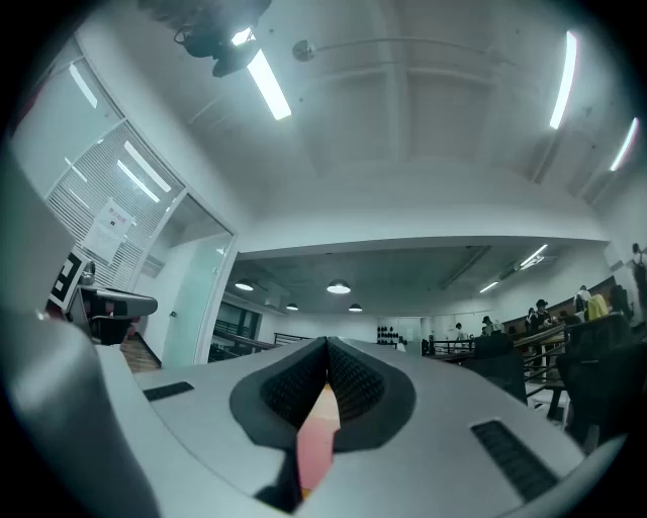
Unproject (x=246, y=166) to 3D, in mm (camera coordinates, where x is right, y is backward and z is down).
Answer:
(-1492, -2328, -1745)

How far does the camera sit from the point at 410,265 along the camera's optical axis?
15.872 ft

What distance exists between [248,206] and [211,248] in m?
0.952

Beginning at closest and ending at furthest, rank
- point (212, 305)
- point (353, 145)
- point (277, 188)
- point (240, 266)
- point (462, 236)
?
point (462, 236) → point (212, 305) → point (353, 145) → point (277, 188) → point (240, 266)

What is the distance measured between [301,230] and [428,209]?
1.722 m

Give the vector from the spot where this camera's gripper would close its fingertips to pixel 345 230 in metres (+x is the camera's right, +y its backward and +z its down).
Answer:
(0.227, -1.792, -0.454)

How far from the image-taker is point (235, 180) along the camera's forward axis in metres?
2.147

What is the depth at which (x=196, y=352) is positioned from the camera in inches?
54.19

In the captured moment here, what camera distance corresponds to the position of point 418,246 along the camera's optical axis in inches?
66.28

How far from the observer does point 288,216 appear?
2.356 meters

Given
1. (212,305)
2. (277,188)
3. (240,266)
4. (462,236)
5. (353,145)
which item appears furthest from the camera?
(240,266)

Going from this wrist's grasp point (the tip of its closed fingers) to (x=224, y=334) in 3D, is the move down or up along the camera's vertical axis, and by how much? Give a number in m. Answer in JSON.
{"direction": "down", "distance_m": 0.909}

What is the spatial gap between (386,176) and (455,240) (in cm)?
141.4

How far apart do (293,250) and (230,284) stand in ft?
14.039

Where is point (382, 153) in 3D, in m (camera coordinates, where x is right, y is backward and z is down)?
(0.953, -2.249, -1.894)

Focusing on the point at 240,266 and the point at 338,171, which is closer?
the point at 338,171

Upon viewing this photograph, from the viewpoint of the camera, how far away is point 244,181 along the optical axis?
2.343m

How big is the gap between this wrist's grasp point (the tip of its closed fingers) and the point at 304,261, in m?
5.112

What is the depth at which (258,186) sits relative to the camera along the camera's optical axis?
8.842 ft

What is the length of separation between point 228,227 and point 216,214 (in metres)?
0.262

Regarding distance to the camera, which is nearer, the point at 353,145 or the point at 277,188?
the point at 353,145

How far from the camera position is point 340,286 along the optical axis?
3.369 metres

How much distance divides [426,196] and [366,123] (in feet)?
4.803

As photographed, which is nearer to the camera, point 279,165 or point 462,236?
point 462,236

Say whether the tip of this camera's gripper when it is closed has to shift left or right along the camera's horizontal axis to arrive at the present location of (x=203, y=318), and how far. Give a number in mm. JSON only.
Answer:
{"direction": "left", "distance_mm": 1585}

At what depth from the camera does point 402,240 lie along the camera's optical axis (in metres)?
1.642

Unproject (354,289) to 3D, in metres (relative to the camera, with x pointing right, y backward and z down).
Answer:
(1.215, -6.886, 1.286)
